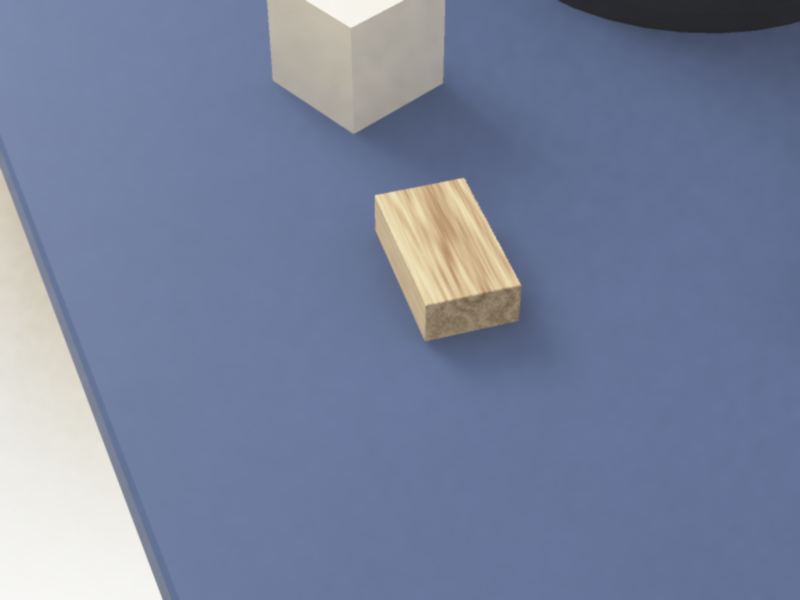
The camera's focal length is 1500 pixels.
distance from the block at (446, 259) to point (379, 177) is roughly 75mm
distance from point (401, 228) to point (314, 106) is roughly 106mm
distance from point (129, 516) to point (625, 369) is roughly 1168mm
distance from point (1, 239) to point (425, 405) is roughly 1522mm
Seen from the camera, the block at (446, 259) lies at a depth of 536mm.
Looking at point (425, 405) and point (379, 177), what sits nearer the lens is point (425, 405).
Of point (129, 516) and point (1, 239), the one sitting further away is point (1, 239).
